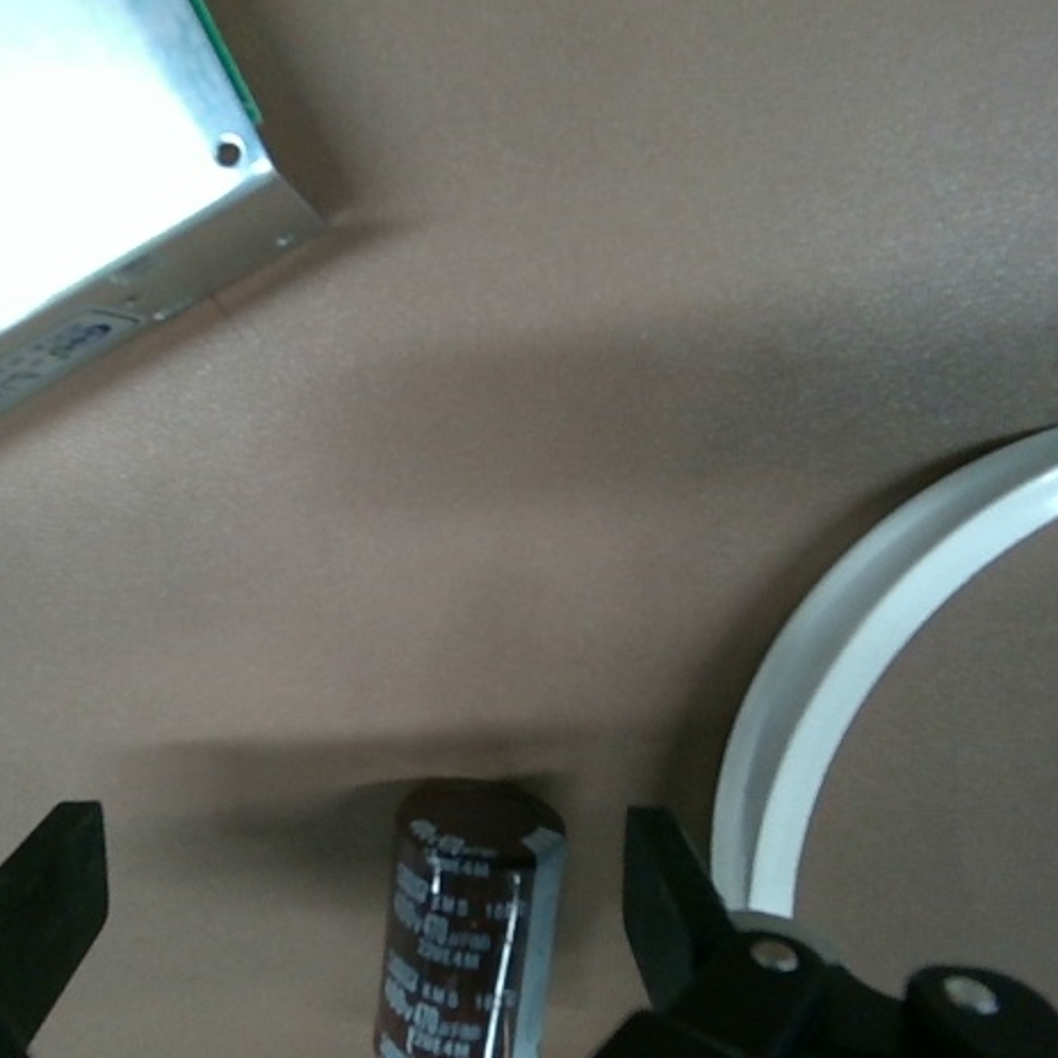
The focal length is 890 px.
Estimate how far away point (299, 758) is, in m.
0.172
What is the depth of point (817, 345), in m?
0.154
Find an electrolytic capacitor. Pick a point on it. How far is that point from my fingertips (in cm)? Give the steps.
Where the fingertips would meet: at (364, 854), depth ≈ 16.4 cm
Electrolytic capacitor: at (464, 924), depth ≈ 14.4 cm
Ahead = object depth − fingertip depth = 14.4 − 16.4 = -2.0 cm
Right of the fingertips ≈ 1.8 cm
Down from the fingertips ≈ 0.4 cm
Total distance = √(ahead² + right² + down²) = √((-2.0)² + 1.8² + 0.4²) = 2.7 cm
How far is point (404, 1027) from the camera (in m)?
0.150
